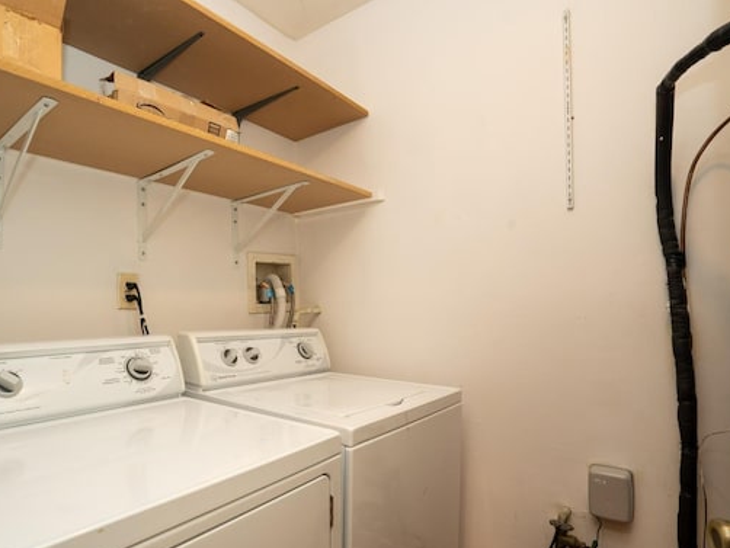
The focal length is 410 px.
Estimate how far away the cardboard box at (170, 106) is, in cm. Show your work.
Endpoints: (101, 79), (239, 129)
True size ≈ 40.8 cm
Size in pixels = √((239 − 101)² + (129 − 79)²) = 147 px
Depth = focal length × true size ÷ size in pixels = 410 × 40.8 ÷ 147 = 113.8 cm
